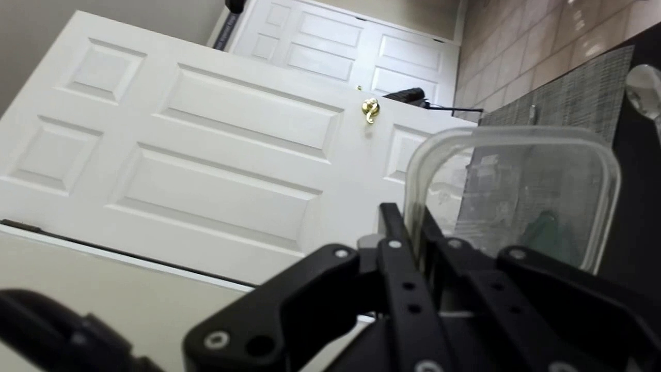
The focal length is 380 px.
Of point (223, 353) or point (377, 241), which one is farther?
point (377, 241)

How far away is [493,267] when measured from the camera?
114 millimetres

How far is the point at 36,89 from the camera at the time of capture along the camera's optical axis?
1.21 meters

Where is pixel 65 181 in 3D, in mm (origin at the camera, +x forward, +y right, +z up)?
(1102, -778, 17)

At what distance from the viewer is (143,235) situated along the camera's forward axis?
1.07 metres

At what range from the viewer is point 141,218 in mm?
1090

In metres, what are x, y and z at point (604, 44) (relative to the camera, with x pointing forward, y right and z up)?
(1.588, 1.138, 0.597)

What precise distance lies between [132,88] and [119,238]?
511 millimetres

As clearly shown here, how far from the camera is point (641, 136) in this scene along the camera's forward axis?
0.35 metres

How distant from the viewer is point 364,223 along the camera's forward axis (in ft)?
3.94

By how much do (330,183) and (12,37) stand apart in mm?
1352

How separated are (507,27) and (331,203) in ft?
7.63

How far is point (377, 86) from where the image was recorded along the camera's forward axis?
3569 mm

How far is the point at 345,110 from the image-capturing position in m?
1.34

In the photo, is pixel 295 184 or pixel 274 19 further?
pixel 274 19

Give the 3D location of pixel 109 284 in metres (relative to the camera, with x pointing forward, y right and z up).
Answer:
(0.937, -0.551, -0.241)

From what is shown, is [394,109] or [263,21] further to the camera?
[263,21]

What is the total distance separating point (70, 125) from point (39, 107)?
122mm

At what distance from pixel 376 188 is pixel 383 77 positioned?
2605mm

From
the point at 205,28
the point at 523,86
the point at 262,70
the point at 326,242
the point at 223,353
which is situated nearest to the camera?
the point at 223,353

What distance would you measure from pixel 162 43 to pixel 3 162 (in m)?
0.61

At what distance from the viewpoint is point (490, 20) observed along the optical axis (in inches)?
123.78

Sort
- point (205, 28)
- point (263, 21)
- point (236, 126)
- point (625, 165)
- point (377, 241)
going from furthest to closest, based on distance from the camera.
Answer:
point (263, 21) → point (205, 28) → point (236, 126) → point (625, 165) → point (377, 241)
